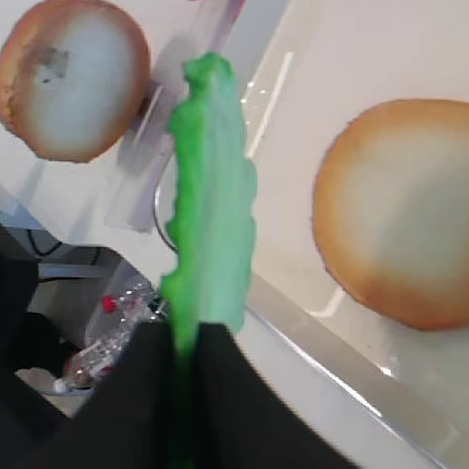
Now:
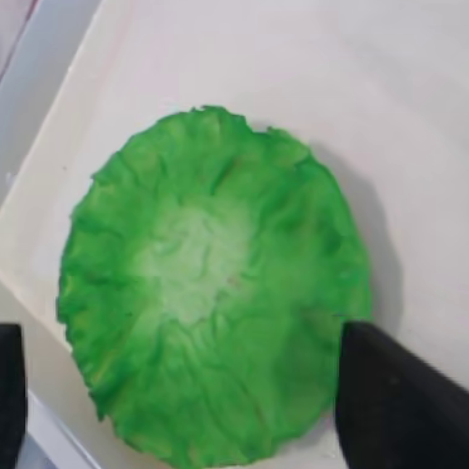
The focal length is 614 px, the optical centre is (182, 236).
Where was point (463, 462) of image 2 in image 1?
on the gripper
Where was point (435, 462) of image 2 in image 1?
on the gripper
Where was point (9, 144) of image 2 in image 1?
hidden
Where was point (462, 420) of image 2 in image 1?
on the gripper
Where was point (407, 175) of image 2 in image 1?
out of view
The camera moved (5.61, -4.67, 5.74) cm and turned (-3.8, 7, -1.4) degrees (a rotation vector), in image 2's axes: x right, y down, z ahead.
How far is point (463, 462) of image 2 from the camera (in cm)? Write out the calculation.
In image 1: it moves with the camera, so can't triangulate
Depth by eye ≈ 7.4 cm
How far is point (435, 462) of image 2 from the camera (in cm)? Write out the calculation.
In image 1: it moves with the camera, so can't triangulate
Depth by eye ≈ 8.1 cm
